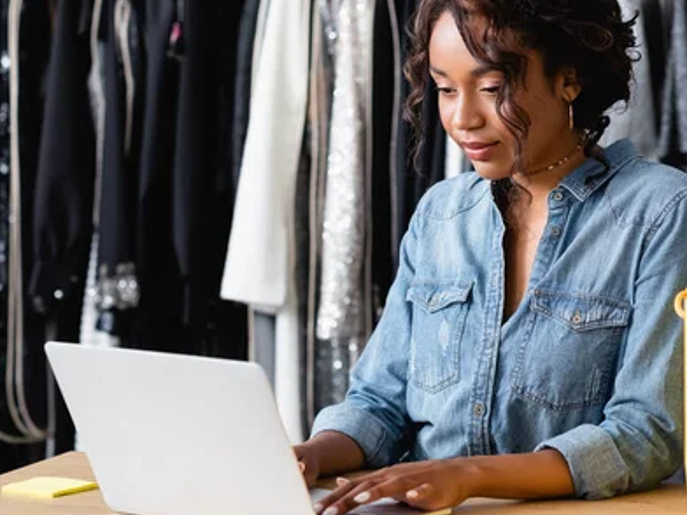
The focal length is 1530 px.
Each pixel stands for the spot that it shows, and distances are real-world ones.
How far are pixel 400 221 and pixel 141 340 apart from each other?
0.56 meters

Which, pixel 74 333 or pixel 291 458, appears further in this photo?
pixel 74 333

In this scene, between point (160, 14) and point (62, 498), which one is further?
point (160, 14)

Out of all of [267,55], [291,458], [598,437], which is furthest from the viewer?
[267,55]

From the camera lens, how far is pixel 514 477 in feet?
5.20

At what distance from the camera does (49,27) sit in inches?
120

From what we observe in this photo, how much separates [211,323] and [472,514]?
1475 mm

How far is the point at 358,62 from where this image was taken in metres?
2.82

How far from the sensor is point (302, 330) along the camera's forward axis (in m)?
2.92

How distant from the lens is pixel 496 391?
5.90ft

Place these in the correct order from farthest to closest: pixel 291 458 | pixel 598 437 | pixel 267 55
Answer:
pixel 267 55 > pixel 598 437 > pixel 291 458

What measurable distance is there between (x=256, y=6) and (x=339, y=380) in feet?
2.38

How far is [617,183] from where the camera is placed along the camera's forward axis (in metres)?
1.80

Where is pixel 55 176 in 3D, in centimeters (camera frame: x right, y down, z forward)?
(-55, -16, 291)

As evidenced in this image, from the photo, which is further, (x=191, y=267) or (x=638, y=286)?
(x=191, y=267)

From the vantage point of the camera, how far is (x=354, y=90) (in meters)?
2.81

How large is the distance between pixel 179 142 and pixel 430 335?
1100 mm

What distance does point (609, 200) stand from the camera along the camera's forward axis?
1.79 meters

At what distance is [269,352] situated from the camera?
2.96 meters

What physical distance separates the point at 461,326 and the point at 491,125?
259mm

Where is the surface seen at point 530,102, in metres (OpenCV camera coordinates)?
(0.21, -0.18, 1.75)

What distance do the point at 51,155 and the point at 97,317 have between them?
32 centimetres

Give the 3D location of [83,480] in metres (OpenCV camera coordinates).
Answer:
(-0.29, 0.25, 1.73)
